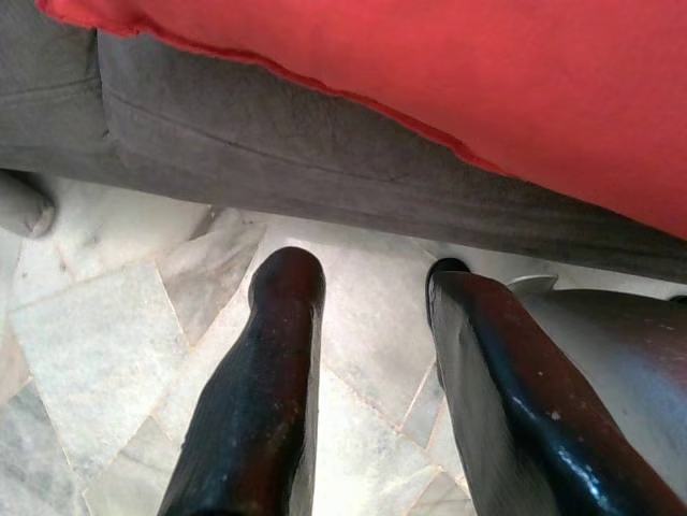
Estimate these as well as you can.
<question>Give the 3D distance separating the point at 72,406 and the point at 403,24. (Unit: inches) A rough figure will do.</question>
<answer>Just about 32 in.</answer>
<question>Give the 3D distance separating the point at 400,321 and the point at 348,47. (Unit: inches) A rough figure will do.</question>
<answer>Just about 21 in.</answer>
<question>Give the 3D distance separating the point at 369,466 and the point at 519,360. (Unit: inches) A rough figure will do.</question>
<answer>Just about 27 in.</answer>
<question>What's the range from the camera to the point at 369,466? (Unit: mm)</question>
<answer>667 mm, roughly.</answer>
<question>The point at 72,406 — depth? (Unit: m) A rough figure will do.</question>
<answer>0.72 m or so.</answer>
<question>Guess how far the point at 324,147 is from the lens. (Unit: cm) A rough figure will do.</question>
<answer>I'd estimate 26 cm.</answer>
